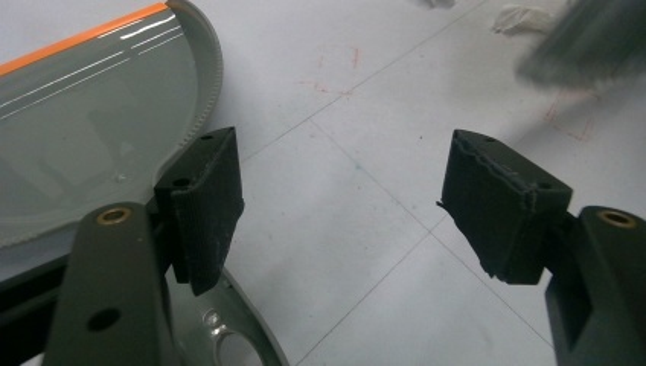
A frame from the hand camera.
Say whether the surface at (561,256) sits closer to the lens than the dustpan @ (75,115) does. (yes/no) Yes
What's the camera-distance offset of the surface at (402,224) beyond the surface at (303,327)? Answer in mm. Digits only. 26
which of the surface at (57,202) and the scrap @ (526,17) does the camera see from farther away scrap @ (526,17)
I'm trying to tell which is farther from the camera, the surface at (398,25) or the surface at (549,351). surface at (398,25)
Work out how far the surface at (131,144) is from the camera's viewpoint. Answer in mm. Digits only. 176
